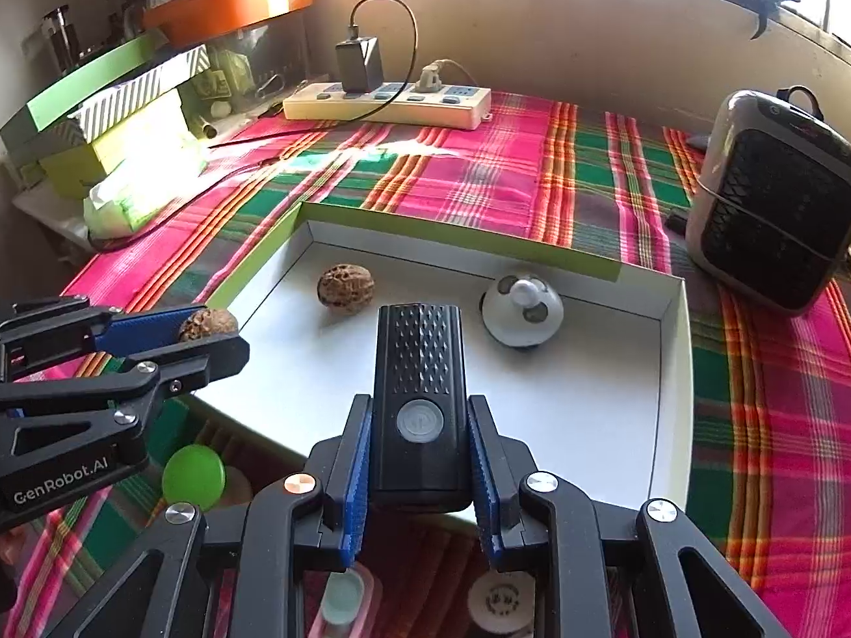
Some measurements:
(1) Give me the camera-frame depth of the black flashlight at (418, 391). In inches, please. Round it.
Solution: 4 inches
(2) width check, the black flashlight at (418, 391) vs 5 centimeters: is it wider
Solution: no
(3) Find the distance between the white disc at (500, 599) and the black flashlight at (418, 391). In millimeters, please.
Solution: 86 millimeters
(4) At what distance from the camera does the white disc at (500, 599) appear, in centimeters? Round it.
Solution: 11 centimeters
